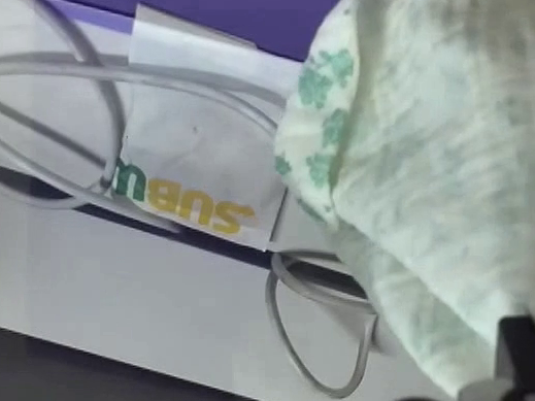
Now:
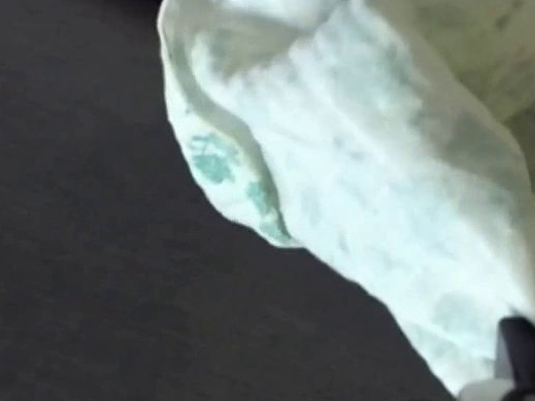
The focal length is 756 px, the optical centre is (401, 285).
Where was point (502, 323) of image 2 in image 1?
moved
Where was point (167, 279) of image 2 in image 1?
out of view
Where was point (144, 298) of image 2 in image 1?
out of view
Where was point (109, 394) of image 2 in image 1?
out of view
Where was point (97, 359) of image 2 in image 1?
out of view
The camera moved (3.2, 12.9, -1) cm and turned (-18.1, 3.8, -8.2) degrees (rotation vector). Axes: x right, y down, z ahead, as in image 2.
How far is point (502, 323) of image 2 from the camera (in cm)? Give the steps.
Match in image 1: it moved, so can't triangulate
Depth by eye ≈ 16.6 cm
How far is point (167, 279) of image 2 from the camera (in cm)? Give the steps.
Match in image 1: out of view, so can't triangulate
Depth by eye ≈ 60.1 cm
